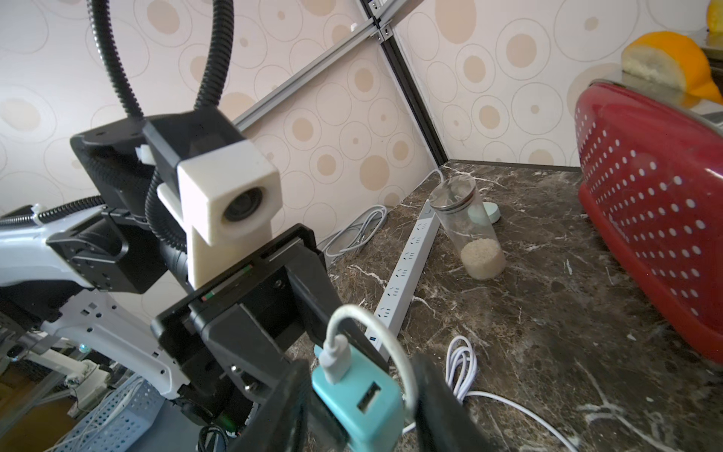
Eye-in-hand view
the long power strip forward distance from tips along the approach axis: 266mm
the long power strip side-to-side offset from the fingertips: right 49mm
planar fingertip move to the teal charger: right 0mm / down 25mm
